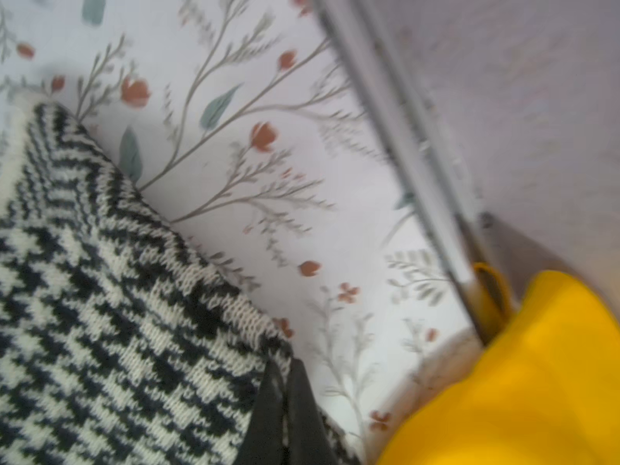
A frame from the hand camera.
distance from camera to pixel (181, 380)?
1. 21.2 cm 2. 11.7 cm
2
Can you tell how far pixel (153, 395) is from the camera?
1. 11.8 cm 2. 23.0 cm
1
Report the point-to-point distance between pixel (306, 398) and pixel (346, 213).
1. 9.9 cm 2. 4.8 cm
1
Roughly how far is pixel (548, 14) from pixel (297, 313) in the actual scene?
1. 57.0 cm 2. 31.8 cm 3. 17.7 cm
3
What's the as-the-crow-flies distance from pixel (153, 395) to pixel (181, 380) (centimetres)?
1.7 cm
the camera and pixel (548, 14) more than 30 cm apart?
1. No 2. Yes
1
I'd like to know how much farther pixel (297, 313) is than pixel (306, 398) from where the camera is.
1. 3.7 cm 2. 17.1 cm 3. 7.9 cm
3
